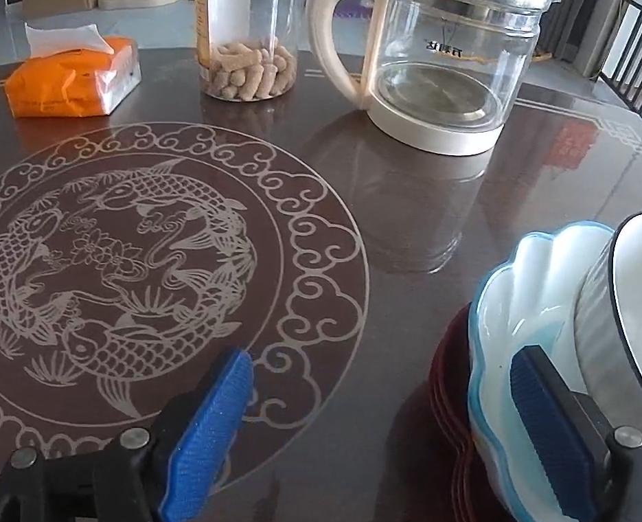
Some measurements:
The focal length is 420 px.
Between the spot at pixel 538,165 and the spot at pixel 108,366, what's the distance in cm? Round it.
40 cm
Between the spot at pixel 106,413 and the spot at pixel 597,180, what's the distance in cm? Round it.
47 cm
Between the spot at pixel 193,223 and the spot at pixel 191,305, what's the distance in cm? Round it.
7 cm
Range to the spot at pixel 597,180 in cm? Round it.
37 cm
I need to know which of the spot at pixel 106,413 and the spot at pixel 191,305 is farther from the camera.
the spot at pixel 191,305
How far away does the spot at pixel 108,366 sit from the point where this was shot in cm? Round it.
22 cm
